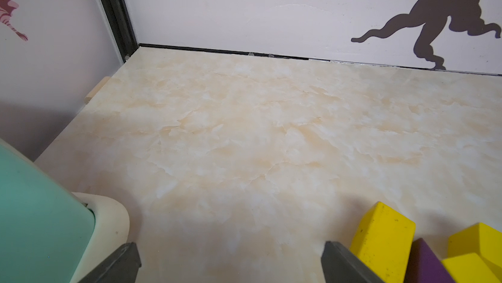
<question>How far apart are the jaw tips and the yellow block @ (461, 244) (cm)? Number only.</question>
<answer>21.1</answer>
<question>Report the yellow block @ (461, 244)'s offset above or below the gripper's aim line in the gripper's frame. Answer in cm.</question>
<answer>6.1 down</answer>
